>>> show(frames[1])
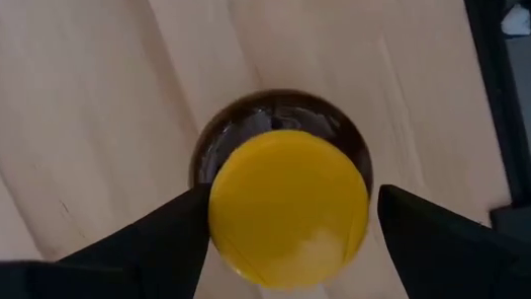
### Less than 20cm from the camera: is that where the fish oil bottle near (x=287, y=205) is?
Yep.

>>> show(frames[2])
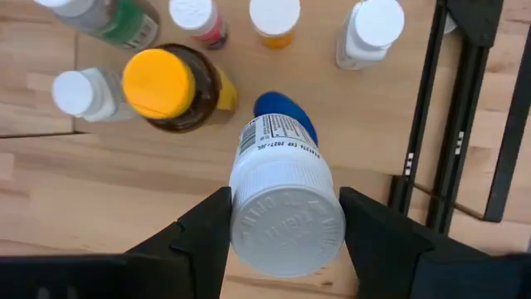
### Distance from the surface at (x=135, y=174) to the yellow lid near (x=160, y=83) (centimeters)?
24.3cm.

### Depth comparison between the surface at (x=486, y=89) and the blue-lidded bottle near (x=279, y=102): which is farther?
The surface at (x=486, y=89).

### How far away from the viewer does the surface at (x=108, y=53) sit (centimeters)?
31.8cm.

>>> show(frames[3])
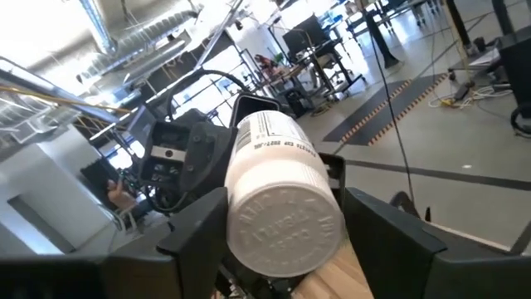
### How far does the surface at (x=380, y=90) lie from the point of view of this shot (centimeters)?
380.9cm.

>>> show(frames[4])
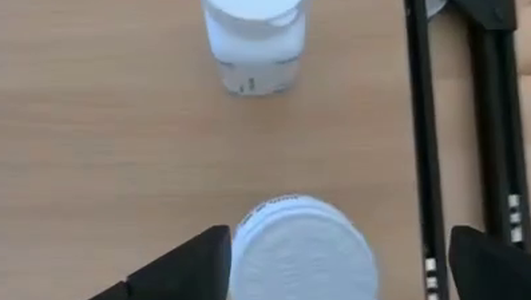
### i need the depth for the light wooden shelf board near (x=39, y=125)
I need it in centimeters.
22.3cm.

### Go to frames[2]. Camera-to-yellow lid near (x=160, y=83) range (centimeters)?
18.3cm.

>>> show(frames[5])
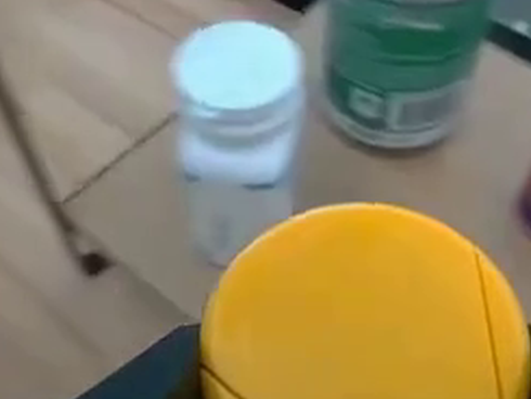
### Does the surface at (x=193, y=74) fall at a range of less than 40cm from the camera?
Yep.

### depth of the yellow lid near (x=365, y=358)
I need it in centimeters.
9.4cm.

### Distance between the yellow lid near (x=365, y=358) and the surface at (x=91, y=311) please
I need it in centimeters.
23.9cm.

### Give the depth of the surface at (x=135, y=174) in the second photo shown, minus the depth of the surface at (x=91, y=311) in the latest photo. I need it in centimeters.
6.9cm.

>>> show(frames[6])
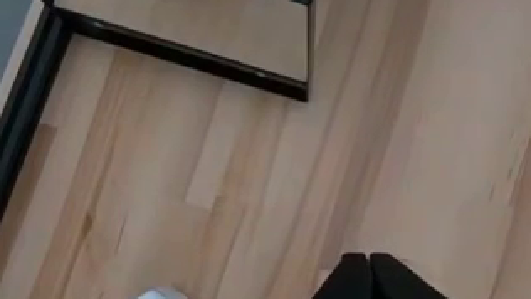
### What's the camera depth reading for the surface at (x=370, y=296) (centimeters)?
8.3cm.

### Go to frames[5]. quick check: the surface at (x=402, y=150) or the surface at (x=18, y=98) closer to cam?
The surface at (x=402, y=150).

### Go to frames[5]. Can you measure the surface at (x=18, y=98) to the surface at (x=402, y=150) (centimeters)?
21.8cm.

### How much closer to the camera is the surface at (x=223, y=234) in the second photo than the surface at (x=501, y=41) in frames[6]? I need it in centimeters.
35.9cm.

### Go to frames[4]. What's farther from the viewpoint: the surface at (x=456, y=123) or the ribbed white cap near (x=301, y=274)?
The surface at (x=456, y=123).

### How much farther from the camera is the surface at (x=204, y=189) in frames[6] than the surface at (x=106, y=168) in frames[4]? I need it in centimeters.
21.7cm.

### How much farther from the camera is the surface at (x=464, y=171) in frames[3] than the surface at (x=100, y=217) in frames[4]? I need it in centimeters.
157.7cm.

